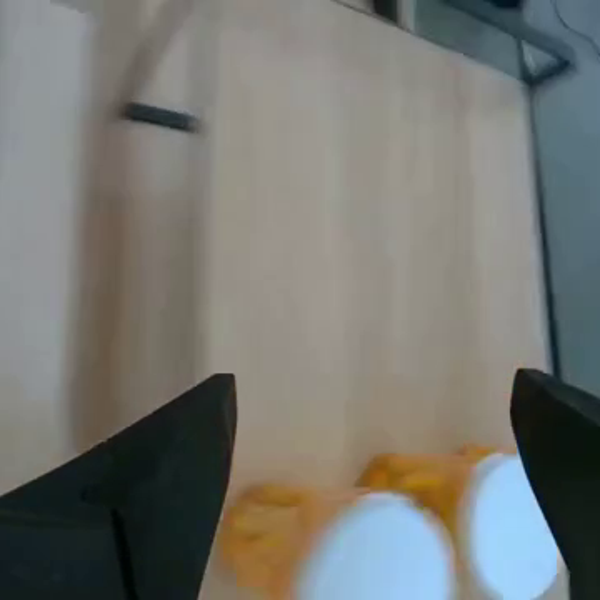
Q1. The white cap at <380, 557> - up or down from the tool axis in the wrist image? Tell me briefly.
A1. Needs to go down.

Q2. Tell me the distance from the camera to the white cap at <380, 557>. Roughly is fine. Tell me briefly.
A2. 5 inches, roughly.

